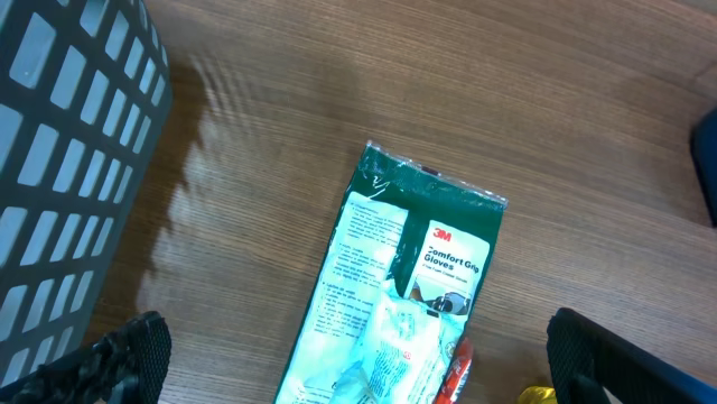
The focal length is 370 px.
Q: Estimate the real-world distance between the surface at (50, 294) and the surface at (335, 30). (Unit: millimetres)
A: Close to 288 mm.
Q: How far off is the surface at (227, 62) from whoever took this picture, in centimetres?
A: The surface at (227, 62) sits about 31.6 cm away.
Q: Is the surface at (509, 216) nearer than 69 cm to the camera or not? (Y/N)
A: Y
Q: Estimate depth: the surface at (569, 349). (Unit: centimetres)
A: 8.2 cm, roughly.
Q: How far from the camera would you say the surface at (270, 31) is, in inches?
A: That's 12.8 in.
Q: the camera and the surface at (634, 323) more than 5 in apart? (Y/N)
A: Y
